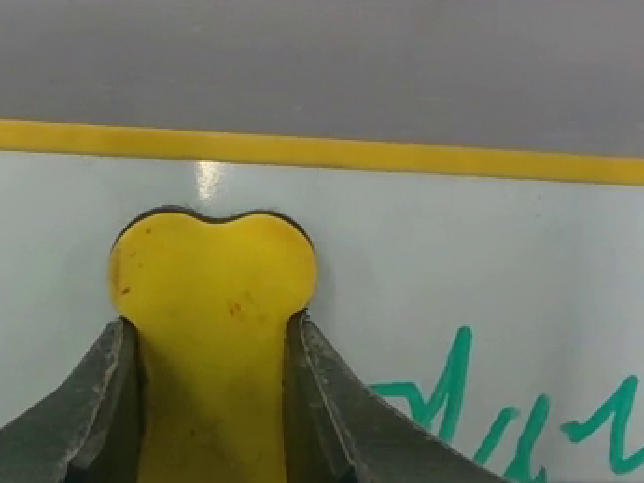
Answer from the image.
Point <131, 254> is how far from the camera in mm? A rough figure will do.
I'd say 142 mm.
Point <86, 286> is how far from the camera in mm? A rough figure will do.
I'd say 153 mm.
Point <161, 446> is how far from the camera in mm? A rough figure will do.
I'd say 144 mm.
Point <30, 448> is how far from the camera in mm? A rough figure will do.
I'd say 83 mm.
